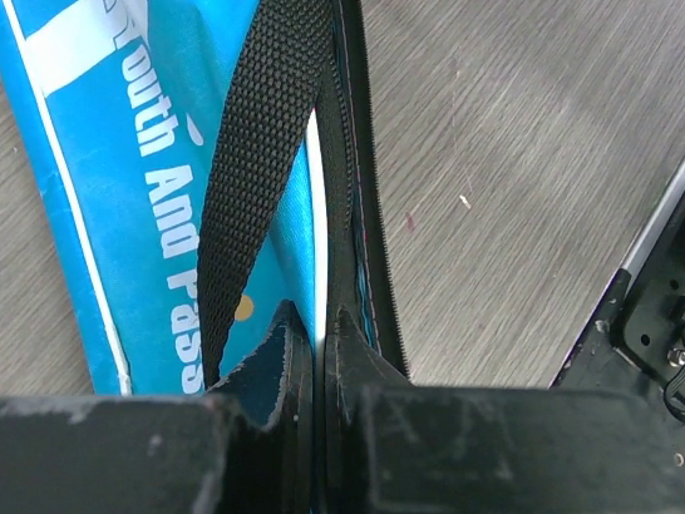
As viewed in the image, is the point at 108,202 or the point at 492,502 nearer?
the point at 492,502

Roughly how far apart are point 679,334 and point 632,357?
0.105 ft

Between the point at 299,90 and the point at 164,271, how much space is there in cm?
11.4

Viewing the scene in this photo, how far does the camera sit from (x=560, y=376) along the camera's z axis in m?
0.26

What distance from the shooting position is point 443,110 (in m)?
0.27

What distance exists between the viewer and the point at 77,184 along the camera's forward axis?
20.4 centimetres

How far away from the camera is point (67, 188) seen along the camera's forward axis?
0.20 metres

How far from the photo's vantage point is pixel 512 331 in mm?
259

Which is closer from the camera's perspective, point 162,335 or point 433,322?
point 162,335

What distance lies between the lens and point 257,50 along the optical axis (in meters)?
0.12

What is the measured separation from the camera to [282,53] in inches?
4.60

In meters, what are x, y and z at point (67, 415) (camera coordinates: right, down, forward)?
(-0.020, 0.011, 0.034)

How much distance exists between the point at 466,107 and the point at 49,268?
0.736 feet

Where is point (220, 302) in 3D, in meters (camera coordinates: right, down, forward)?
(-0.034, 0.013, 0.137)

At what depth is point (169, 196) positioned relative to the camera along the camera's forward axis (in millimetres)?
204

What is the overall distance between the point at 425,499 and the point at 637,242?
31.2 cm

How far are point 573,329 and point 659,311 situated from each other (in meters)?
0.05

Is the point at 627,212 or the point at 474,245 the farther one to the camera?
the point at 627,212

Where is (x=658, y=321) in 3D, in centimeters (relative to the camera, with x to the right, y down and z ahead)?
(17.6, 3.6, 27.6)

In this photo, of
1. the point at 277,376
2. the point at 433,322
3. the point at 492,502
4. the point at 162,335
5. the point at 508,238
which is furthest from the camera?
the point at 508,238

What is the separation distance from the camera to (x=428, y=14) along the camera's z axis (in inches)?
11.08

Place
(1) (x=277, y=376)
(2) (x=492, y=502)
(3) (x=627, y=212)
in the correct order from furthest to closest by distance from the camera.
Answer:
(3) (x=627, y=212) → (1) (x=277, y=376) → (2) (x=492, y=502)

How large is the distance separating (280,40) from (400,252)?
0.486ft
